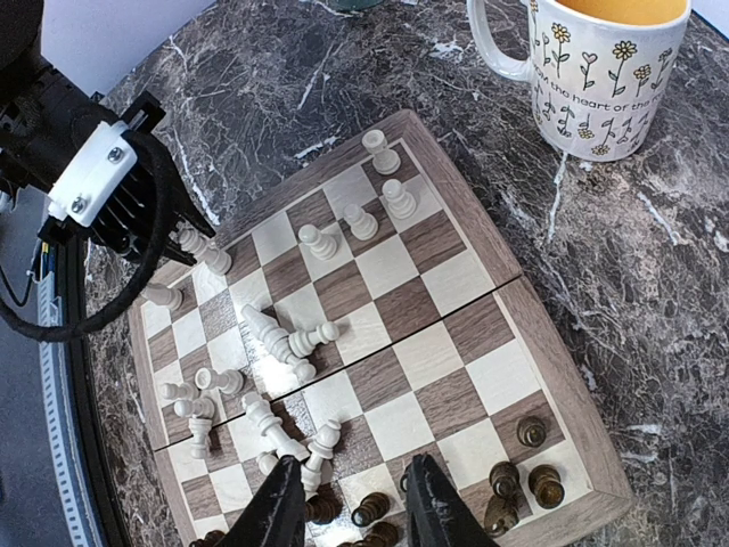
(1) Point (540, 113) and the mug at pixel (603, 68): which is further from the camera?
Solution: point (540, 113)
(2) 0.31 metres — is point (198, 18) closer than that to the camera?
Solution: No
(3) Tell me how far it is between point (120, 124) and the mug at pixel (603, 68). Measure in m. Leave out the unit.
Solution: 0.225
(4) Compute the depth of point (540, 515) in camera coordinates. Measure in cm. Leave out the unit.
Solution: 15.7
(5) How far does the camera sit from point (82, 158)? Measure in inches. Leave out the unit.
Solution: 5.5
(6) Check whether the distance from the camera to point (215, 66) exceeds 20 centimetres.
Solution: Yes
